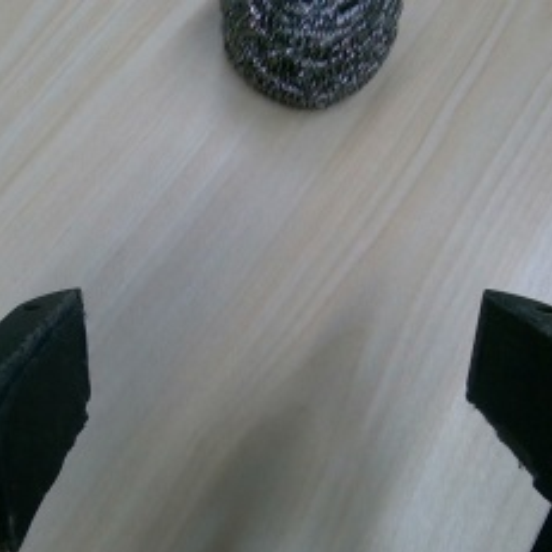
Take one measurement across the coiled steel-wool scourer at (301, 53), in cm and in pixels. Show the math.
Physical size ~ 5.2 cm
Opposite edges: (228, 53), (388, 53)
Apparent size = 388 - 228 = 160 px
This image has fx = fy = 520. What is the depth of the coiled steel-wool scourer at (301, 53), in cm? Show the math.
Distance = focal length * physical size / apparent size = 520 * 5.2 / 160 = 16.9 cm
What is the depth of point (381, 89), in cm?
18.0
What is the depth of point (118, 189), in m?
0.170
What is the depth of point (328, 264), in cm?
16.2
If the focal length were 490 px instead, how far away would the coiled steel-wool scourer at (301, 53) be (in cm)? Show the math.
Distance = focal length * physical size / apparent size = 490 * 5.2 / 160 = 15.9 cm
